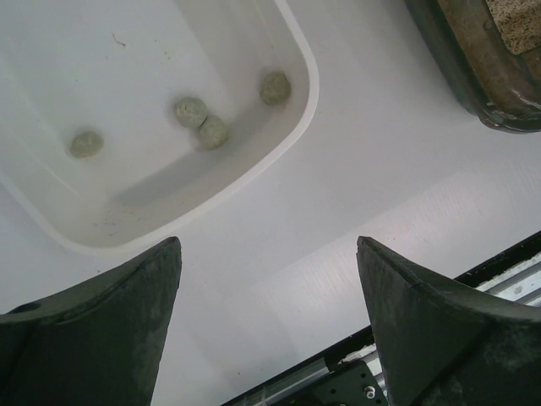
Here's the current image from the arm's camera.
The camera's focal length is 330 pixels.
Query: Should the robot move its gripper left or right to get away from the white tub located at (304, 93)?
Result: Left.
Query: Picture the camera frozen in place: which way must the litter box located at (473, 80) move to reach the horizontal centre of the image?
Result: Left.
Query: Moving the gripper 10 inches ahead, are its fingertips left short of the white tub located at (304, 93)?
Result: No.
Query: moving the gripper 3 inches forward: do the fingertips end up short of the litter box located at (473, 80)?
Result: Yes.
